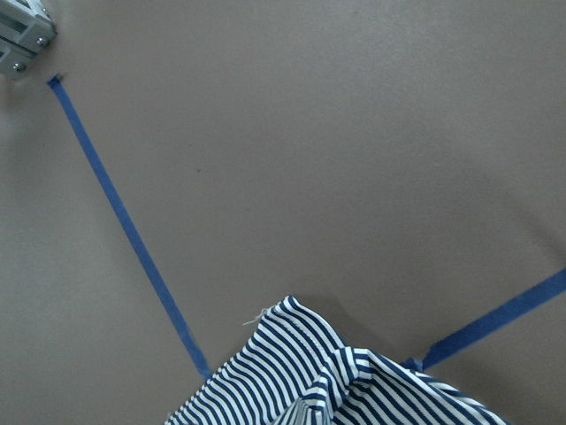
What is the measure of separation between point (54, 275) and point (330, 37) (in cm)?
28.7

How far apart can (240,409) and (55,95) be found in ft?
0.985

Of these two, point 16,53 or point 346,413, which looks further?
point 16,53

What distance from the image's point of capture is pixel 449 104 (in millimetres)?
244

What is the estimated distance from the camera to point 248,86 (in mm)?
292

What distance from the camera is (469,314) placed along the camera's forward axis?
230 mm

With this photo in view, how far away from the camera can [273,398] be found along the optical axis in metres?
0.258

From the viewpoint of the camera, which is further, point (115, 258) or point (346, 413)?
point (115, 258)

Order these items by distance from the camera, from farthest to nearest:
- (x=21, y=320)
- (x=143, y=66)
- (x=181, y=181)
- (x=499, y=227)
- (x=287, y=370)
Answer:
(x=21, y=320)
(x=143, y=66)
(x=181, y=181)
(x=287, y=370)
(x=499, y=227)

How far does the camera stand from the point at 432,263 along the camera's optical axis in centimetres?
23.9

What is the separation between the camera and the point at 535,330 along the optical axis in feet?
0.716

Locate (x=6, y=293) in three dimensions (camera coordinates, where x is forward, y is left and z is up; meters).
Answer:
(0.357, 0.243, -0.072)

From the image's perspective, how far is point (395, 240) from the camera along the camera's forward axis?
248 millimetres

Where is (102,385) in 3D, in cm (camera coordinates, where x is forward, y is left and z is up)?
(31.3, 13.9, -13.4)

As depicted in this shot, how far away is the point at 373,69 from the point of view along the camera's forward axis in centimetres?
26.2

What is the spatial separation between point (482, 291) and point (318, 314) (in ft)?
0.316

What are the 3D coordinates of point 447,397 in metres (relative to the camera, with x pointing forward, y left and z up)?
(0.221, -0.089, -0.101)

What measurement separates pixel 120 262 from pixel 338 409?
192 mm

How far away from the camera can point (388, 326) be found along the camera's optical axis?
24.4cm

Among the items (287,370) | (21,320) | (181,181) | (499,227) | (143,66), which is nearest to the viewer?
(499,227)

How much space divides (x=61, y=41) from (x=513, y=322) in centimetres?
40.3

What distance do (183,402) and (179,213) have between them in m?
0.133

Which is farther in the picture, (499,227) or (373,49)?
(373,49)
